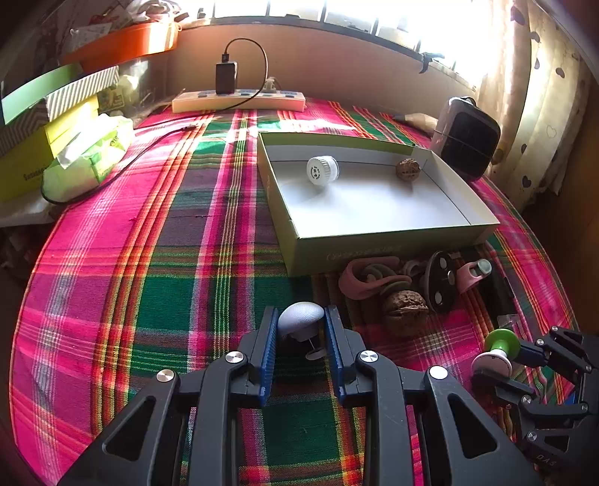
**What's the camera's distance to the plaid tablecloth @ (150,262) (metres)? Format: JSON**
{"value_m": 0.137}

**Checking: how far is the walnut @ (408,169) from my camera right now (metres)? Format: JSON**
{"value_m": 0.235}

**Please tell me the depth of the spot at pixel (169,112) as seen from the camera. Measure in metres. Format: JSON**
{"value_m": 0.333}

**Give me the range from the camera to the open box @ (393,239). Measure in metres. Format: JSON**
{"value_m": 0.141}

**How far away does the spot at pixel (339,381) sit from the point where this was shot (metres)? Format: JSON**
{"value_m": 0.071}

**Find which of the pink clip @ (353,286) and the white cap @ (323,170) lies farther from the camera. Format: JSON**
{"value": "white cap"}

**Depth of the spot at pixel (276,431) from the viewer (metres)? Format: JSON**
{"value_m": 0.089}

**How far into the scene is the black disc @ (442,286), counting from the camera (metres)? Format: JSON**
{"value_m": 0.141}

